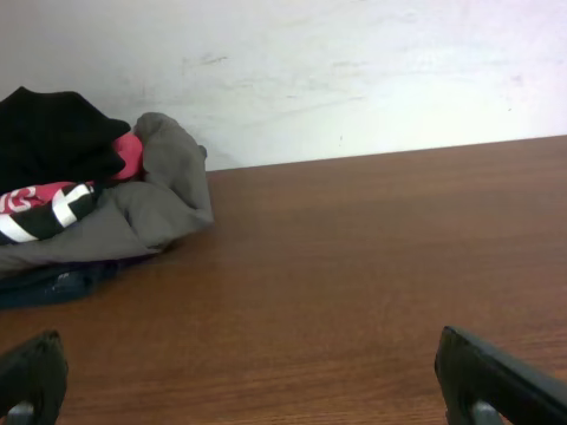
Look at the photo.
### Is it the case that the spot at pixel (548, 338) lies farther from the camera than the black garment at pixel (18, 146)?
no

